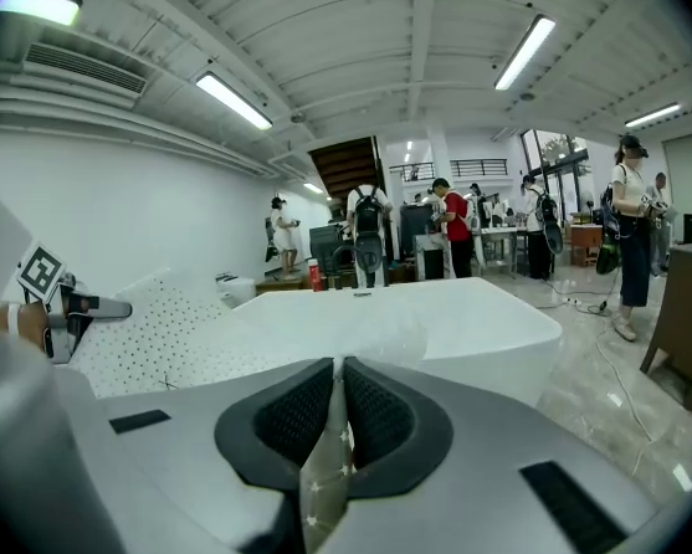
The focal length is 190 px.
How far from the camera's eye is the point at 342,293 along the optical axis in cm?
116.4

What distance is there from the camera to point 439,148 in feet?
7.731

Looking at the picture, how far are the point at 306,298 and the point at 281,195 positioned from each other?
4.036 m

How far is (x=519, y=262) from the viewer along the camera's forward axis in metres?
2.486

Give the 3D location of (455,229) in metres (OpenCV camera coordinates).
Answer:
(1.280, -0.544, 1.966)

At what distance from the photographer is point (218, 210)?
2.597 m

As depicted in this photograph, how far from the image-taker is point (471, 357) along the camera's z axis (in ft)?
1.356

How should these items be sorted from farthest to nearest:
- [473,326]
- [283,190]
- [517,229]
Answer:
1. [283,190]
2. [517,229]
3. [473,326]

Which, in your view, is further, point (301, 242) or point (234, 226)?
point (301, 242)

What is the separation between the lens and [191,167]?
2029 mm

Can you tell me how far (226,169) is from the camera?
267.0 cm

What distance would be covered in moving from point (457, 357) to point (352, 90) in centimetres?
293.2

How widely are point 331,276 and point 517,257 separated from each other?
313.9 cm

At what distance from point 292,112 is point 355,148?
161.3 centimetres

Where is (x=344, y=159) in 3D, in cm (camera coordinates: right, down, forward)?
(-2.6, -236.1, 336.5)

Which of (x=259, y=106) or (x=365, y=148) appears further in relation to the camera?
(x=365, y=148)

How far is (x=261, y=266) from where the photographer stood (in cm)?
364.6

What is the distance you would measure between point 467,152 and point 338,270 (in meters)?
6.549

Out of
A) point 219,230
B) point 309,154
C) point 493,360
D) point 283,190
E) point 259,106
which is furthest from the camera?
point 283,190

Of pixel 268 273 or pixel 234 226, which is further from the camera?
pixel 268 273

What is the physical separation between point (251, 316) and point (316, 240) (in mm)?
2443

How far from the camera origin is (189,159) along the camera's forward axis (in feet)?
6.435

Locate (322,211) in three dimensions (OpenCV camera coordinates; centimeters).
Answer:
(-74.9, -205.3, 566.5)
